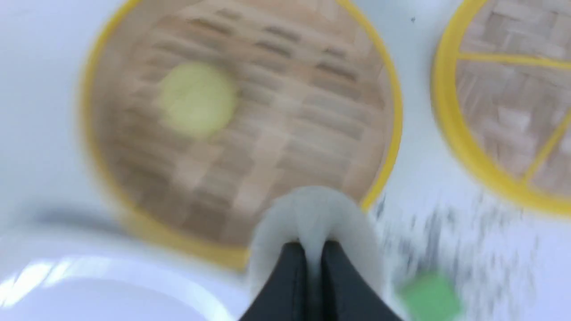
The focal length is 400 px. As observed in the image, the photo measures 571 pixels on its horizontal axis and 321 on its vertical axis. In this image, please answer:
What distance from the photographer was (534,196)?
313 millimetres

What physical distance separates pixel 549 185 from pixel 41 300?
0.42m

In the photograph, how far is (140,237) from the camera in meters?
0.34

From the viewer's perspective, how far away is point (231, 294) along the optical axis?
0.32 metres

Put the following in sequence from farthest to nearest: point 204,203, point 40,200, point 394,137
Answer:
1. point 40,200
2. point 204,203
3. point 394,137

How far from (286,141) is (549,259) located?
0.753ft

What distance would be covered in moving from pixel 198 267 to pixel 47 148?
175mm

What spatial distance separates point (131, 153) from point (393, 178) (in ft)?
0.69

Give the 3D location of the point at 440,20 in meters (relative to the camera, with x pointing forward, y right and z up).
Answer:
(0.359, 0.129, 0.130)

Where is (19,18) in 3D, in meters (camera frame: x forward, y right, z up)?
(0.378, -0.257, 0.139)

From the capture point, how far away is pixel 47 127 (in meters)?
0.36

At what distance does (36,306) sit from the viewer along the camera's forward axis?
1.097 feet

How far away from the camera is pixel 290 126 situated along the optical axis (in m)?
0.32

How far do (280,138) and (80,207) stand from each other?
18.4cm

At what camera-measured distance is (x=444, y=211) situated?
0.33m

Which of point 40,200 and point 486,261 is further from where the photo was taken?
point 40,200

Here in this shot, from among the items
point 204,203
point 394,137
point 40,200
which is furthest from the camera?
point 40,200

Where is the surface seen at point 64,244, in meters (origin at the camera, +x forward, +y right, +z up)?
(0.340, -0.192, -0.064)

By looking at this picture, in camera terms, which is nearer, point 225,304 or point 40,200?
point 225,304

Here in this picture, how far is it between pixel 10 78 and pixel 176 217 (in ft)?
0.70

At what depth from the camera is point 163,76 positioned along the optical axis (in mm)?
330

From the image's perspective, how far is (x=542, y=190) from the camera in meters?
0.31

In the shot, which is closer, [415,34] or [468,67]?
[468,67]
